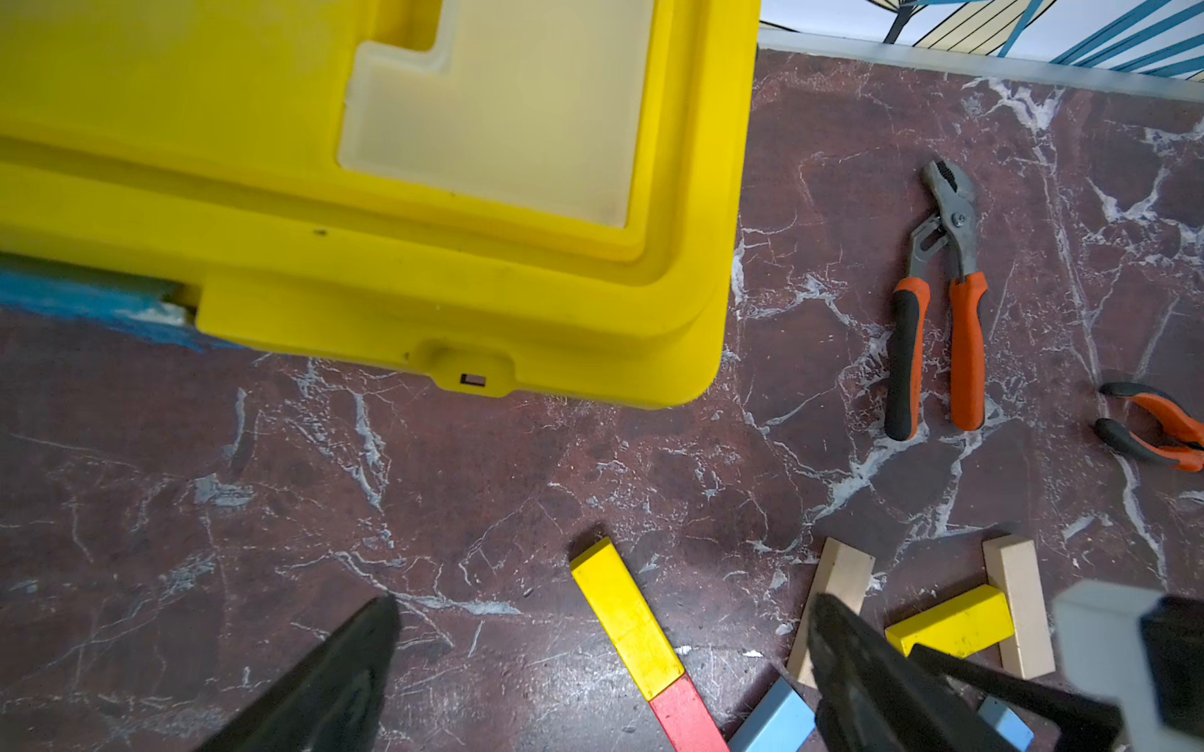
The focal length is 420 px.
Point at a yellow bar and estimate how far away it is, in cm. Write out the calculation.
Position in the image: (599, 573)
Opposite edges: (587, 550), (666, 687)
Span in the image = sqrt((666 - 587)**2 + (687 - 550)**2) = 158 px
True span ~ 9.5 cm
Distance from the camera = focal length * true span / span in the image = 420 * 9.5 / 158 = 25.3 cm
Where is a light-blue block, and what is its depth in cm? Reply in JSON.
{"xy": [779, 724], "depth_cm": 27.2}
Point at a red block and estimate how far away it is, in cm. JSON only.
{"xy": [679, 709], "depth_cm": 26.3}
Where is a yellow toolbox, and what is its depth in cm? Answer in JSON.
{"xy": [403, 197], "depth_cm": 9.7}
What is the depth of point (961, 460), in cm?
32.2
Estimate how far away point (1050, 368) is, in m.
0.339
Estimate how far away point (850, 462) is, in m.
0.307
